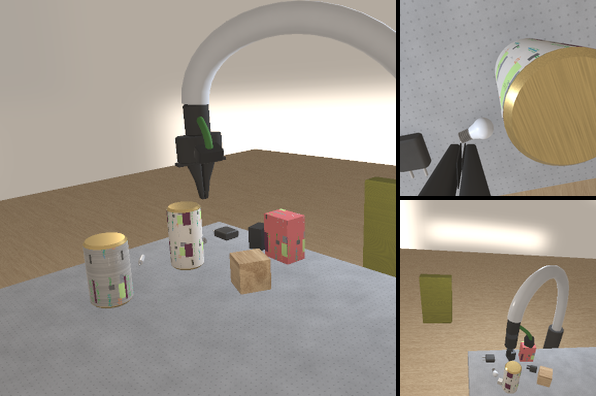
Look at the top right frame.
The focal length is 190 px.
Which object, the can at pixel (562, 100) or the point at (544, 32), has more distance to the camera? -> The point at (544, 32)
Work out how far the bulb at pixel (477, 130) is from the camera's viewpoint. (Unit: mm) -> ~210mm
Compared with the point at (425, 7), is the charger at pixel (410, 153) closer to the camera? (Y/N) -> N
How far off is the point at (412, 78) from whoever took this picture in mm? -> ~210mm
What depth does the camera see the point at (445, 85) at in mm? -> ~215mm
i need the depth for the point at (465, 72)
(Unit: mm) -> ~211mm
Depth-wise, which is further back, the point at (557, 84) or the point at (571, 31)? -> The point at (571, 31)
